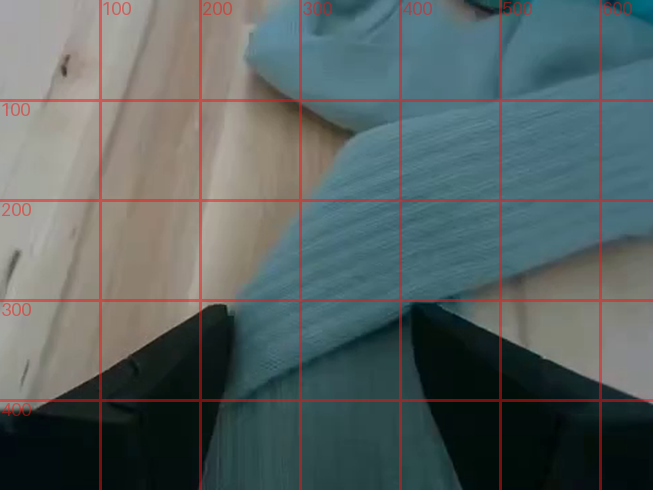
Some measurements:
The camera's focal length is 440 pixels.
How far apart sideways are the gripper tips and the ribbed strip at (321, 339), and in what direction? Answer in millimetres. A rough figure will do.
Probably 1 millimeter to the left.
